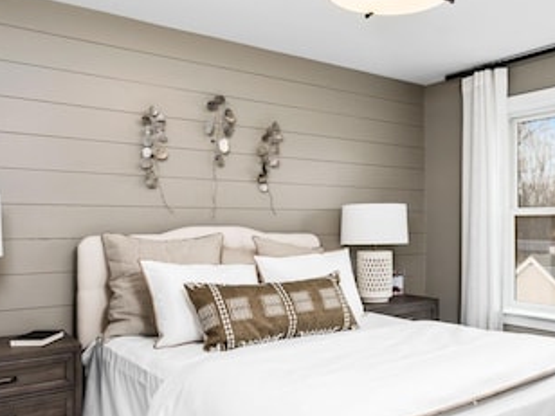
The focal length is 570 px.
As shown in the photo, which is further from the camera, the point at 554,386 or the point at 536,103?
the point at 536,103

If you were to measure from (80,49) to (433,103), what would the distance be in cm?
274

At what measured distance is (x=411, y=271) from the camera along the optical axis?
4.64 meters

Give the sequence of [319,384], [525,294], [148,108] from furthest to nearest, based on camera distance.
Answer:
[525,294] > [148,108] > [319,384]

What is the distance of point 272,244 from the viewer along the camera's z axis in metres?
3.51

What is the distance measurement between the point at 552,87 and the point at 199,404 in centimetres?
318

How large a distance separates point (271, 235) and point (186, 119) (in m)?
0.90

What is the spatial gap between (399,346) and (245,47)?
2300 millimetres

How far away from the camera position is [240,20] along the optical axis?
134 inches

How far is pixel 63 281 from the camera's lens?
3183 millimetres

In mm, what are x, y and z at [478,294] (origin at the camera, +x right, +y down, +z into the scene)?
(1488, 639, 4040)

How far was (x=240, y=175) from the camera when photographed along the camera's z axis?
12.4 ft

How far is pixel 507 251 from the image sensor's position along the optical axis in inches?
158

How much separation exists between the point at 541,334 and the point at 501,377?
2151 mm

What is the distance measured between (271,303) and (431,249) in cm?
233

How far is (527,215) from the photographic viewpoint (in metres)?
4.05

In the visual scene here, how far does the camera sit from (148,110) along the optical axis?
3448 mm

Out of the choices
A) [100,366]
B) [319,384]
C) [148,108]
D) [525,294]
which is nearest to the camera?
[319,384]

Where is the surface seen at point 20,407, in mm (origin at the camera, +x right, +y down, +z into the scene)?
(-1101, 873, 2587)

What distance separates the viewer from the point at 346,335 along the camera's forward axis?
8.70 ft

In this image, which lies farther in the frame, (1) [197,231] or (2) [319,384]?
(1) [197,231]

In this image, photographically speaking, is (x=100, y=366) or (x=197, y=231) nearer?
(x=100, y=366)

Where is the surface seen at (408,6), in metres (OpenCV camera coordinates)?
(0.50, -0.76, 2.14)
